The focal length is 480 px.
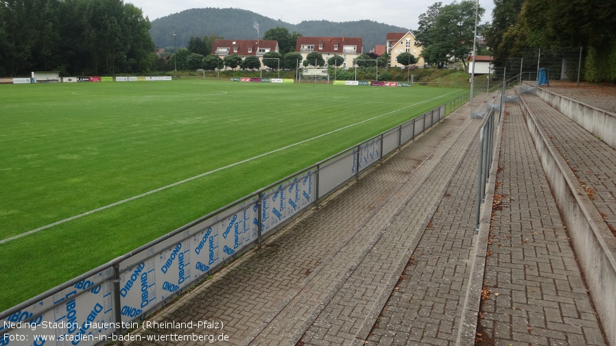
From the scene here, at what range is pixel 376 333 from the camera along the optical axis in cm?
602

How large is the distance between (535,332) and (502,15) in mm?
83573

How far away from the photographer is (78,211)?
37.7ft

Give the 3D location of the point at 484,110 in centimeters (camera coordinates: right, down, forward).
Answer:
(1384, -489, 3759)

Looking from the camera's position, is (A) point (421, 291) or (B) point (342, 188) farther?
(B) point (342, 188)

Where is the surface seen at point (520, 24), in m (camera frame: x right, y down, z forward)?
(28.47, -19.89, 64.12)

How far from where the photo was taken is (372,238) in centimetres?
1016

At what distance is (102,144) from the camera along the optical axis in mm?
20078

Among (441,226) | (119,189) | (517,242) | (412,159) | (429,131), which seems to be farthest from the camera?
(429,131)

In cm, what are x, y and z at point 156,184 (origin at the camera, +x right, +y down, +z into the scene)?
(-440, 34, 1389)

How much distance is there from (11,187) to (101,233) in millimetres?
5406

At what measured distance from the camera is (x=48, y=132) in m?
23.1

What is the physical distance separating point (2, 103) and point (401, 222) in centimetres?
3645

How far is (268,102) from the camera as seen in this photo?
139 ft

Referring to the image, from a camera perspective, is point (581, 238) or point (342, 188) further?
point (342, 188)

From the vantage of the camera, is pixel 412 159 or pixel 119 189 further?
pixel 412 159

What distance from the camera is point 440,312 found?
6543mm

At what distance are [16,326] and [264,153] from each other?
14173 millimetres

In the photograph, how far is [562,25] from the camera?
3158 centimetres

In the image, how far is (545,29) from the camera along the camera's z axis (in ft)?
136

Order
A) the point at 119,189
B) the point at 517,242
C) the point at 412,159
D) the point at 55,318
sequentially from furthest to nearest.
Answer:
the point at 412,159 > the point at 119,189 > the point at 517,242 > the point at 55,318

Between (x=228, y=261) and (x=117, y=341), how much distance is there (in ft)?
9.26

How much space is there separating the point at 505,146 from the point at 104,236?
15295 mm
